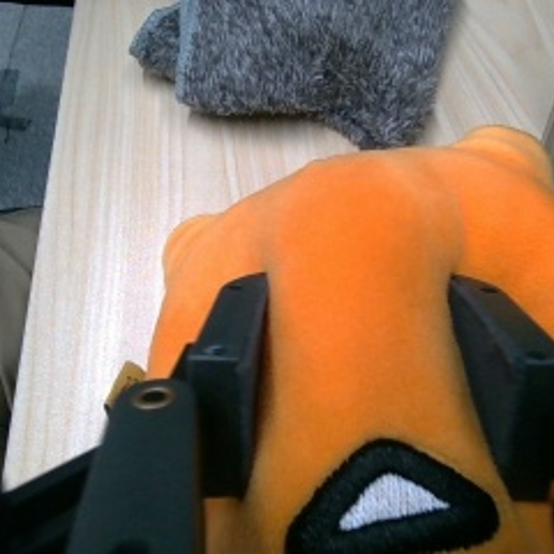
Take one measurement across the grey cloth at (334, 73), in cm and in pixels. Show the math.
Real span ≈ 13.6 cm
Opposite edges: (160, 73), (437, 73)
Apparent span = 437 − 160 = 277 px
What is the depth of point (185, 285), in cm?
12.2
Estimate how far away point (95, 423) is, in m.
0.167
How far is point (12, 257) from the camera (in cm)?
30.5
